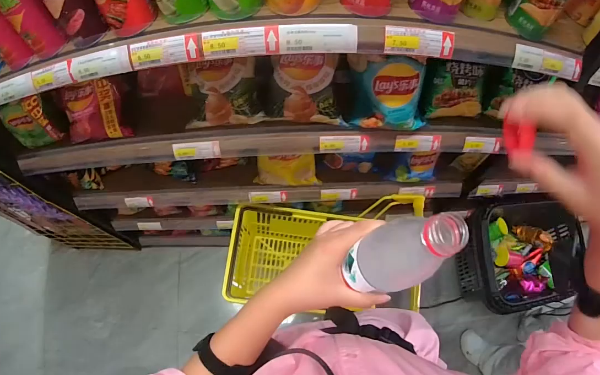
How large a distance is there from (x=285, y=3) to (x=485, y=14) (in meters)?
0.273

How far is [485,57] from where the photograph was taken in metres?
0.528

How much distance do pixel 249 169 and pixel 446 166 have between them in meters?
0.525

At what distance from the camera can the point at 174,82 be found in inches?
23.82

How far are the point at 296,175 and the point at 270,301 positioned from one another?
0.531m

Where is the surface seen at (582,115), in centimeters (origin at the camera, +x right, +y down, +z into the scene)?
(17.6, -4.7, 15.3)

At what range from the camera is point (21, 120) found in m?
0.520

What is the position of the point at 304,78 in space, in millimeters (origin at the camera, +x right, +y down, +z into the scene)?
(8, -180, 541)

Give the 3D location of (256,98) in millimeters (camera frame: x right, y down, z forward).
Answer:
(-78, -163, 600)

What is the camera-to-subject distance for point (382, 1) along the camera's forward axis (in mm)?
351

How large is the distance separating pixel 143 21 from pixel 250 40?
0.486 ft

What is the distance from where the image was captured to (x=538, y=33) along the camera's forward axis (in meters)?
0.359

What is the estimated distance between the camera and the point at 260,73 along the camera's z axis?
0.599 m

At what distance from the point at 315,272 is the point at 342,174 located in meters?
0.569

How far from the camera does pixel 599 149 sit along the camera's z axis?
0.501ft

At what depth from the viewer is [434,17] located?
36.8 centimetres

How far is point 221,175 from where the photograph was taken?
887 mm
